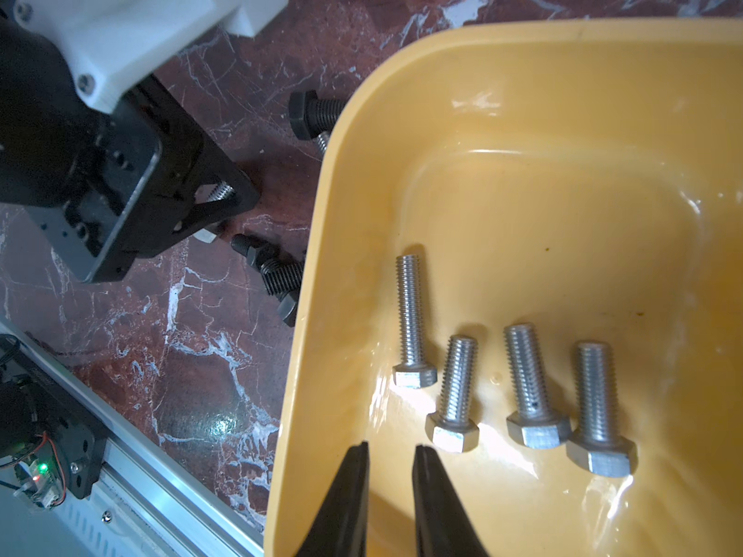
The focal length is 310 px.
Operator: Could you estimate how far the screw protection sleeves at column 281, row 277 is from the fingertips of the gripper?
Robot: approx 0.116 m
Operator: Could you estimate how far the storage box at column 327, row 241 is from the fingertips of the gripper?
Robot: That's about 0.077 m.
